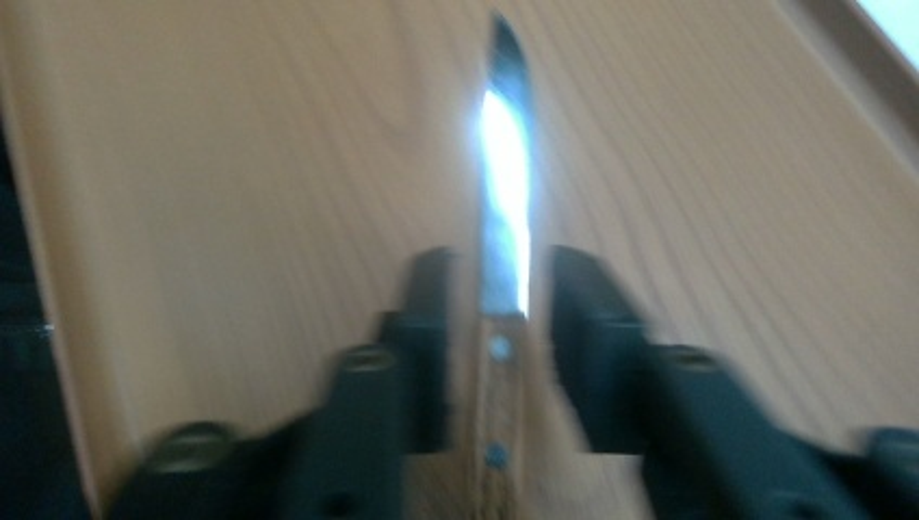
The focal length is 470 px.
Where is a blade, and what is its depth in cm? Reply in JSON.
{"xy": [501, 118], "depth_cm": 15.7}
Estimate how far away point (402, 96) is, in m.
0.163
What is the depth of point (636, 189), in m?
0.148
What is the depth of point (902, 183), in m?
0.141
